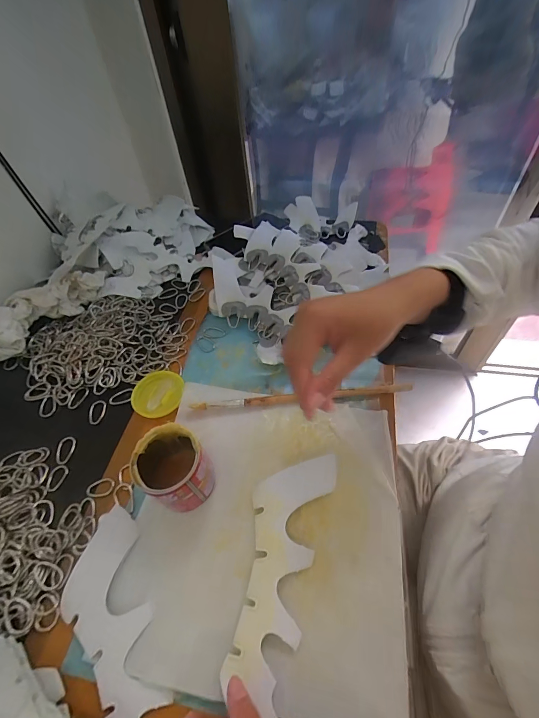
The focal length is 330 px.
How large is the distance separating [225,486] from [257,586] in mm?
96

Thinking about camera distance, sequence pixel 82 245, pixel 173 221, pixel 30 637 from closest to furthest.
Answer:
pixel 30 637 < pixel 82 245 < pixel 173 221

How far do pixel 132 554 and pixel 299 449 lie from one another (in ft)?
0.631

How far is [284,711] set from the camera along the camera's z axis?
0.248 meters

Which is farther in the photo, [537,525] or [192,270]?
[192,270]

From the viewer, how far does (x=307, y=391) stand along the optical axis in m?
0.254

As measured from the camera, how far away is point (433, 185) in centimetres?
119.1

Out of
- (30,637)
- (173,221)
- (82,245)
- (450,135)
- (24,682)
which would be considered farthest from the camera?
(450,135)

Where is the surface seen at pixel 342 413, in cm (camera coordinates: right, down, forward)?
(8.6, 6.5, 39.4)

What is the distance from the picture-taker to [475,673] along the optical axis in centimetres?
29.1

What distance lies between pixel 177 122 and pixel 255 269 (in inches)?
20.10

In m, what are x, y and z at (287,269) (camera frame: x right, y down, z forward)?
(0.026, -0.129, 0.480)

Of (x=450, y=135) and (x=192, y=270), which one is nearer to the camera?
(x=192, y=270)

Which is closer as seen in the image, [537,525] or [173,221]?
[537,525]

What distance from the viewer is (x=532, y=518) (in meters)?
0.227

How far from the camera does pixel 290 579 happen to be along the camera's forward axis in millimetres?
296

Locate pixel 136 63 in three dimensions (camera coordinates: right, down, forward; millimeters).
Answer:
(-260, -580, 655)

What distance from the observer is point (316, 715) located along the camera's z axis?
247mm

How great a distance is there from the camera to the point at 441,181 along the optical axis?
1187mm

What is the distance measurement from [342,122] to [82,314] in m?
1.027

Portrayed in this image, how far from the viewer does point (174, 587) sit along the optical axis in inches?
11.83

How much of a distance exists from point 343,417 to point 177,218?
0.486 meters

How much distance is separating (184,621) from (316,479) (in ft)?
0.545
